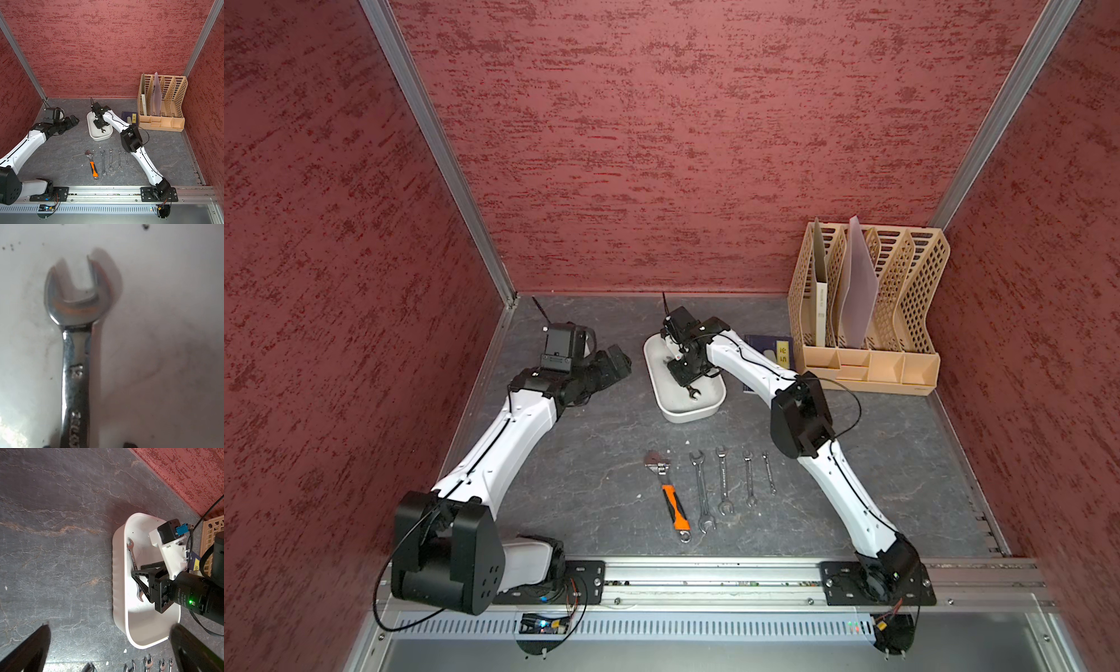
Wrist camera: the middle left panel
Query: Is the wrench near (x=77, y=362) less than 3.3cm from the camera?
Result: No
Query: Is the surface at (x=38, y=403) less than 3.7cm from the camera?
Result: No
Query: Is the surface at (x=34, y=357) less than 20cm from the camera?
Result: Yes
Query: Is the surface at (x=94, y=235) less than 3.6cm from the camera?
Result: No
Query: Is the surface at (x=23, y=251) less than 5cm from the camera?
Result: No
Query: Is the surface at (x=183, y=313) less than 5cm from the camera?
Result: No
